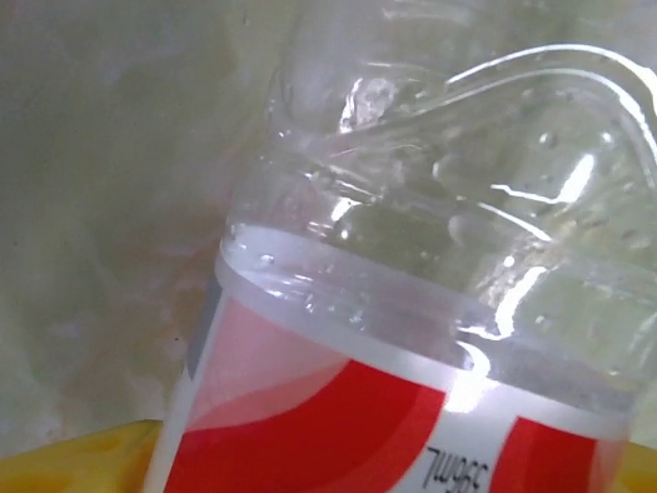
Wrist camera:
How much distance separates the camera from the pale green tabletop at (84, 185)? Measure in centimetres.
10.4 cm
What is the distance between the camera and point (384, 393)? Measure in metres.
0.054 m
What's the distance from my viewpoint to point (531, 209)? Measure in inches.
4.1 in
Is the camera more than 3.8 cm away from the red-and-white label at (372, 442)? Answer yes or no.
yes
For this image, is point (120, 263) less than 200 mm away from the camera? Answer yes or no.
yes
